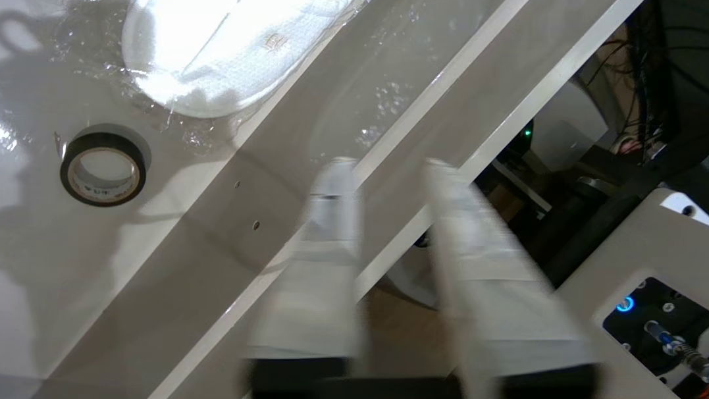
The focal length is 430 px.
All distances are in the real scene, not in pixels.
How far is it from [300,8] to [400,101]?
0.12 meters

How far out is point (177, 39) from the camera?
0.33 meters

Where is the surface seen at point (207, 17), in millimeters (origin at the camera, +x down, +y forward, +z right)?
(-143, 330, -115)

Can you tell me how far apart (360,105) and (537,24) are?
0.437 feet

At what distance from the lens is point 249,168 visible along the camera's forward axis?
1.293 ft

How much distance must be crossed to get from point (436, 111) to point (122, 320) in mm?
365

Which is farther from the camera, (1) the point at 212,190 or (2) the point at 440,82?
(1) the point at 212,190

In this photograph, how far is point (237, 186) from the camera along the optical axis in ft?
1.30

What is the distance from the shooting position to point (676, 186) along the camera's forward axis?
35.7 centimetres

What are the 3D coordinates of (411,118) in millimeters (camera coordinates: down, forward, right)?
(-56, 291, 39)

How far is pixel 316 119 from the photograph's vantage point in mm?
358

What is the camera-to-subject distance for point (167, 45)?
33.3 cm

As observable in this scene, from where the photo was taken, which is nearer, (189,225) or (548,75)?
(548,75)

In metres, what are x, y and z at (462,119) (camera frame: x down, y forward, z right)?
(-0.050, 0.267, 0.068)

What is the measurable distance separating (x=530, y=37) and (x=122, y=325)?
43.4 cm

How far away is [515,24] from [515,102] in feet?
0.20

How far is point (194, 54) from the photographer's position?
341 millimetres

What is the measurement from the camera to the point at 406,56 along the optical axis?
0.32 metres

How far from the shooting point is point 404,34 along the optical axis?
33.2cm

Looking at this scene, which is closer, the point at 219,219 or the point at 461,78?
the point at 461,78

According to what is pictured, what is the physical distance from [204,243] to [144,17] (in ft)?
0.63
